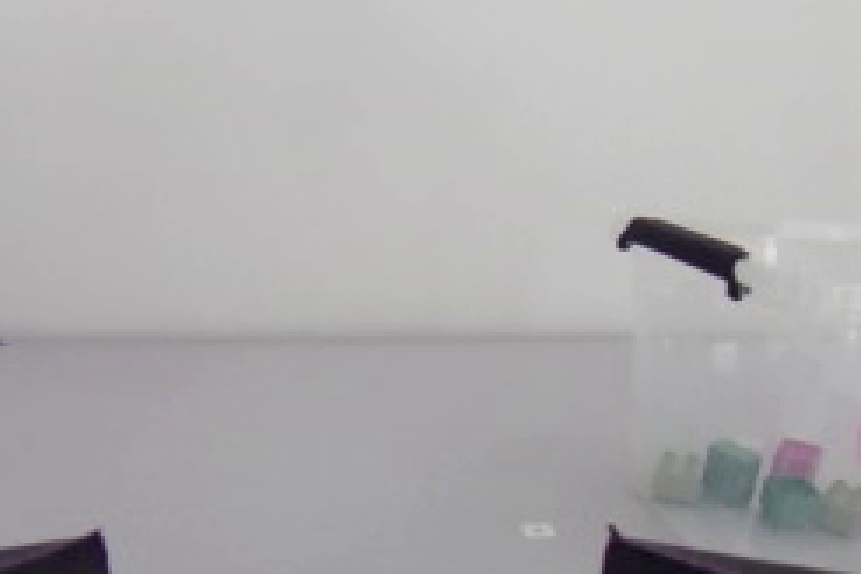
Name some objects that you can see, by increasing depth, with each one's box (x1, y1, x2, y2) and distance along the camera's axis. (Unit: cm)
- small colored cube: [760, 472, 822, 532], 40.9 cm
- small colored cube: [704, 438, 763, 508], 42.3 cm
- small colored cube: [651, 452, 704, 504], 46.7 cm

